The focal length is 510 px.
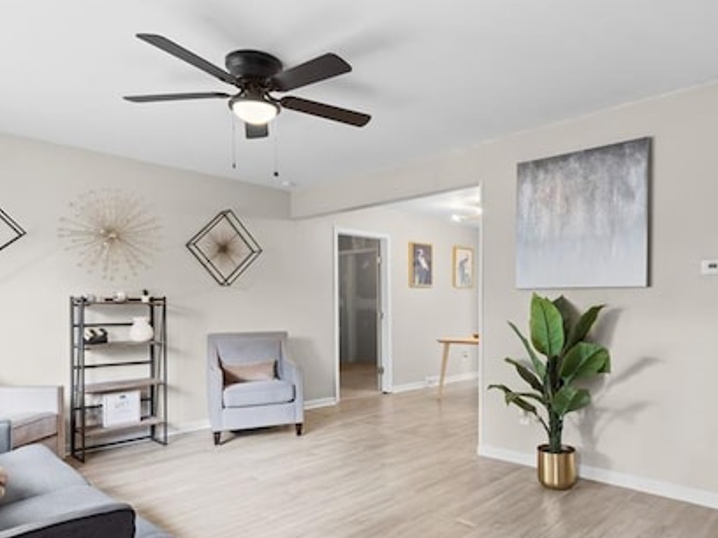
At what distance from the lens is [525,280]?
3602 mm

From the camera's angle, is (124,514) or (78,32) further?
(78,32)

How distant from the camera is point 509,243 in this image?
3.75 metres

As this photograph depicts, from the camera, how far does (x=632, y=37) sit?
239 cm

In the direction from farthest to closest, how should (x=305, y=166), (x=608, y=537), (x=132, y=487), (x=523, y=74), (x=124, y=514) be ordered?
(x=305, y=166)
(x=132, y=487)
(x=523, y=74)
(x=608, y=537)
(x=124, y=514)

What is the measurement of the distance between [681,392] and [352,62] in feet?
8.71

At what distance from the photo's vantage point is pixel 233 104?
2.72 m

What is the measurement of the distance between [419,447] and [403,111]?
2.59 meters

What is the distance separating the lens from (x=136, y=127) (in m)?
3.97

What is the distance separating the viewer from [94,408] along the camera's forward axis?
4453 millimetres

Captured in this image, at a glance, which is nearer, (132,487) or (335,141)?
(132,487)

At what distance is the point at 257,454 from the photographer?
4.05 metres

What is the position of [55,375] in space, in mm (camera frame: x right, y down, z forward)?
(-2395, 873, 4386)

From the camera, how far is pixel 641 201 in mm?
3028

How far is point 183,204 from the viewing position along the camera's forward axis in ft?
16.8

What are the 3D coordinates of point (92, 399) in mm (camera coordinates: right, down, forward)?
(-2166, 1101, 4465)

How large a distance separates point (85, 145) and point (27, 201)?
61cm

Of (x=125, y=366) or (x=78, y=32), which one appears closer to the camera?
(x=78, y=32)

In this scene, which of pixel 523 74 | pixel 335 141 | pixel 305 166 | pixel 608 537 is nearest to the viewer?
pixel 608 537

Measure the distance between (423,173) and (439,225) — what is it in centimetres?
312

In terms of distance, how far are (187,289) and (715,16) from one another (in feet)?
14.8

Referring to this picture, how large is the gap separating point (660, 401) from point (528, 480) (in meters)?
0.99

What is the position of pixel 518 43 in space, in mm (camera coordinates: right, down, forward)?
(787, -1094, 2498)
